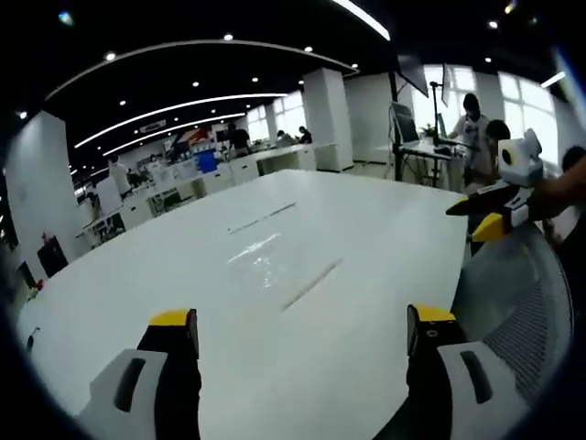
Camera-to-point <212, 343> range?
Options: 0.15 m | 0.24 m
0.24 m

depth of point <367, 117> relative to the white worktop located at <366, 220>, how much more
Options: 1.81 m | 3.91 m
3.91 m

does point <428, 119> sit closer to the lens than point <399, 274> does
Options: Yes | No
No

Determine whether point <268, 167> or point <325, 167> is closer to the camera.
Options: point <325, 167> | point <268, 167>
point <268, 167>

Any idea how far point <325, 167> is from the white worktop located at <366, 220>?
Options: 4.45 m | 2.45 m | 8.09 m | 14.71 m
4.45 m

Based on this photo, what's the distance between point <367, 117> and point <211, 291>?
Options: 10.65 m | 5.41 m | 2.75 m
5.41 m

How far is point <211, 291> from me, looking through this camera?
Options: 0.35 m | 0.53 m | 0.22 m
0.35 m

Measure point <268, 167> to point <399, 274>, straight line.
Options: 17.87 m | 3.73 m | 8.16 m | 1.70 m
3.73 m

